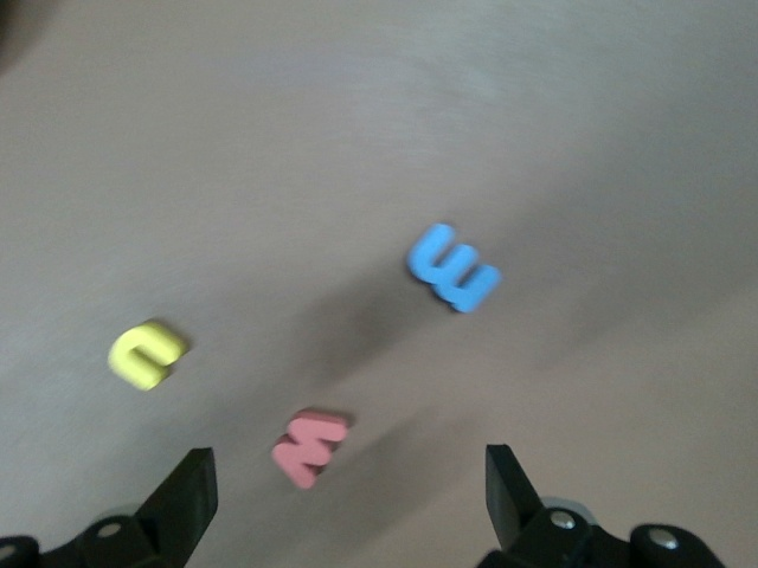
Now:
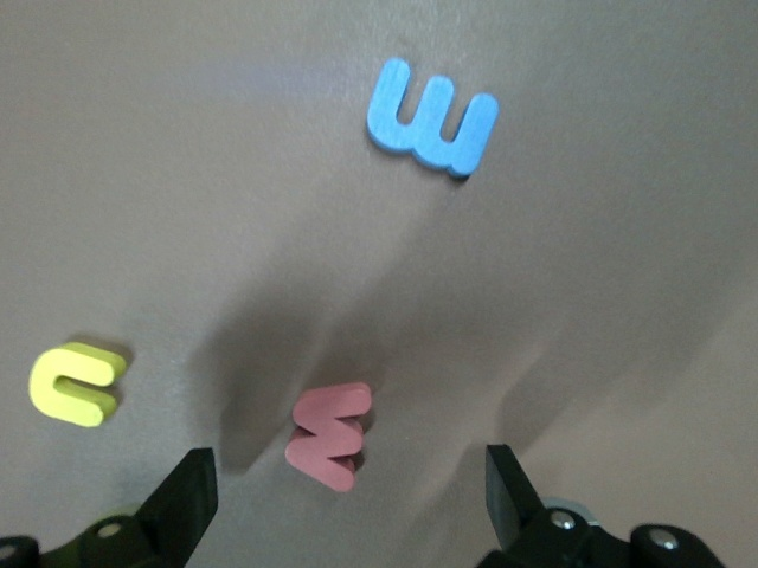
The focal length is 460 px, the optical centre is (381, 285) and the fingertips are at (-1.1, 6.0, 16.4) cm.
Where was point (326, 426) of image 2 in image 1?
[306, 441]
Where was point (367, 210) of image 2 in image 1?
[389, 308]
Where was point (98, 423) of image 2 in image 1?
[147, 389]
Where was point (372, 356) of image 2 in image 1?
[356, 403]
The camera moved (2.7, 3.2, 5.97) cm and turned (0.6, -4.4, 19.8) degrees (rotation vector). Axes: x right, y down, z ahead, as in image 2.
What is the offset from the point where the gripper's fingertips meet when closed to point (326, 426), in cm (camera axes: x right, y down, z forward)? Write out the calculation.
Same point in image 1: (306, 441)
Lens distortion: small
With the camera's turn undone = (306, 441) rotated by (-0.6, 4.4, -19.8) degrees = (399, 456)
Shift in x = 399 - 326 = 73 px
Pixels from centre = 399 - 381 = 18 px
Depth = (focal length · move right - pixels from centre · move ahead) / shift = (460 · 2.7 - 18 · 5.97) / 73 = (1242 - 107.46) / 73 = 1134.54 / 73 = 15.5 cm
Right of the camera = (x - centre x) · depth / focal length = (326 - 381) · 15.5 / 460 = -1.9 cm
Down from the camera = (y - centre y) · depth / focal length = (426 - 285) · 15.5 / 460 = 4.8 cm
Offset = (right, down, depth) - fingertips = (-1.9, 4.8, 15.5) - (-1.1, 6.0, 16.4) = (-0.8, -1.2, -0.9) cm
Between the fingers? maybe
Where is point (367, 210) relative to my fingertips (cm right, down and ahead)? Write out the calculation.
Same point in image 1: (389, 308)
Lens distortion: small
With the camera's turn undone = (389, 308) rotated by (-0.6, 4.4, -19.8) degrees = (432, 303)
Shift in y = 303 - 210 = 93 px
Pixels from centre = 303 - 285 = 18 px
Depth = (focal length · move down - pixels from centre · move ahead) / shift = (460 · 3.2 - 18 · 5.97) / 93 = (1472 - 107.46) / 93 = 1364.54 / 93 = 14.7 cm
Right of the camera = (x - centre x) · depth / focal length = (367 - 381) · 14.7 / 460 = -0.4 cm
Down from the camera = (y - centre y) · depth / focal length = (210 - 285) · 14.7 / 460 = -2.4 cm
Offset = (right, down, depth) - fingertips = (-0.4, -2.4, 14.7) - (-1.1, 6.0, 16.4) = (0.7, -8.4, -1.7) cm
Between the fingers? no
